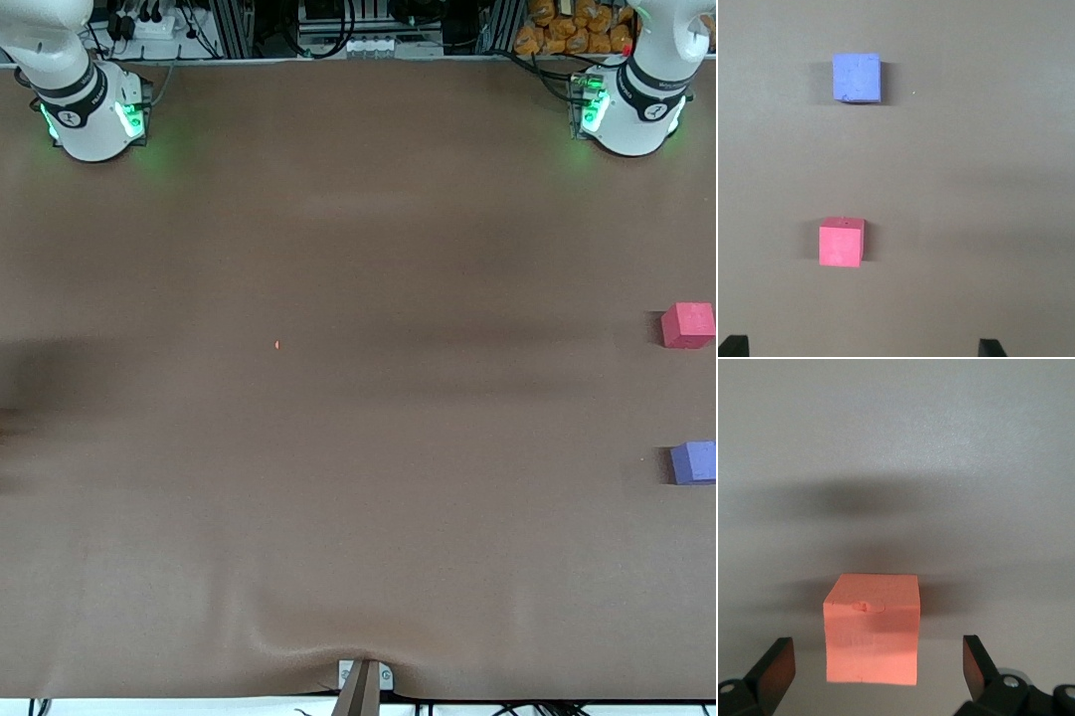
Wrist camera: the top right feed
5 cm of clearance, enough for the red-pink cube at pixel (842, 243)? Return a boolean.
false
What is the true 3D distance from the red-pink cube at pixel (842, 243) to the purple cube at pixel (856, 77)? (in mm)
230 mm
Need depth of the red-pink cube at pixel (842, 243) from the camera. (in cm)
56.4 cm
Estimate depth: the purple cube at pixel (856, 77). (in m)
0.514 m
